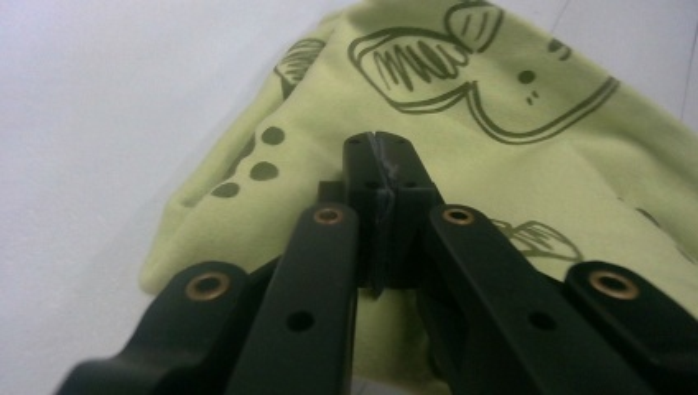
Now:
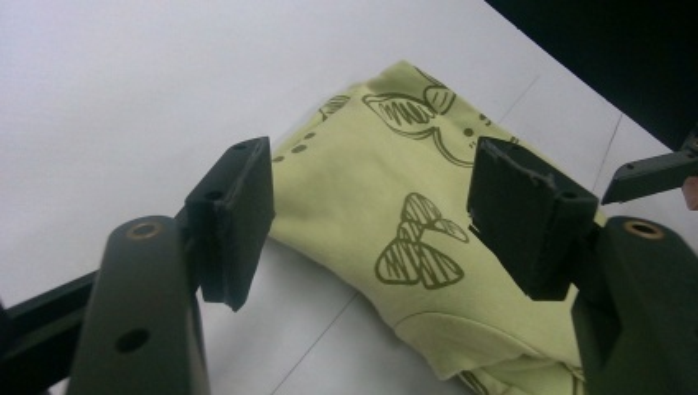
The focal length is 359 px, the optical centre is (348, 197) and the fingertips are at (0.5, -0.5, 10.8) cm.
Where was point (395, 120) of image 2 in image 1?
[403, 82]
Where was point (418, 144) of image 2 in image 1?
[443, 119]
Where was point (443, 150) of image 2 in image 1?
[484, 121]
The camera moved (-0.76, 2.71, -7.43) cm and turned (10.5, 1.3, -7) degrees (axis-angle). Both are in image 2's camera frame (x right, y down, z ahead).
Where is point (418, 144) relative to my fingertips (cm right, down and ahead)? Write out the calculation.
Match in image 1: (443, 119)
Lens distortion: small
With the camera's turn undone = (443, 119) rotated by (-10.5, -1.3, 7) degrees = (437, 197)
Disparity in y = 197 − 144 = 53 px
Pixels from centre = 197 − 197 = 0 px
Depth = (focal length × move down − pixels from centre × move ahead) ÷ disparity = (359 × 2.71 − 0 × (-7.43)) ÷ 53 = (972.89 − 0) ÷ 53 = 972.89 ÷ 53 = 18.4 cm
Right of the camera = (x − centre x) × depth ÷ focal length = (418 − 348) × 18.4 ÷ 359 = 3.6 cm
Down from the camera = (y − centre y) × depth ÷ focal length = (144 − 197) × 18.4 ÷ 359 = -2.7 cm
From the fingertips = (right, down, depth) − fingertips = (3.6, -2.7, 18.4) − (0.5, -0.5, 10.8) = (3.1, -2.2, 7.6) cm
Would the fingertips close on that exact spot? no
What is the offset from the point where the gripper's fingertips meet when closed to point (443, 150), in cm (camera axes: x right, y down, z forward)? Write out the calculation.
Match in image 1: (484, 121)
Lens distortion: small
With the camera's turn undone = (484, 121) rotated by (-10.5, -1.3, 7) degrees = (477, 204)
Disparity in y = 204 − 150 = 54 px
Pixels from centre = 204 − 197 = 7 px
Depth = (focal length × move down − pixels from centre × move ahead) ÷ disparity = (359 × 2.71 − 7 × (-7.43)) ÷ 54 = (972.89 − (-52.01)) ÷ 54 = 1024.9 ÷ 54 = 19.0 cm
Right of the camera = (x − centre x) × depth ÷ focal length = (443 − 348) × 19.0 ÷ 359 = 5.0 cm
Down from the camera = (y − centre y) × depth ÷ focal length = (150 − 197) × 19.0 ÷ 359 = -2.5 cm
From the fingertips = (right, down, depth) − fingertips = (5.0, -2.5, 19.0) − (0.5, -0.5, 10.8) = (4.5, -2.0, 8.2) cm
Would the fingertips close on that exact spot? no
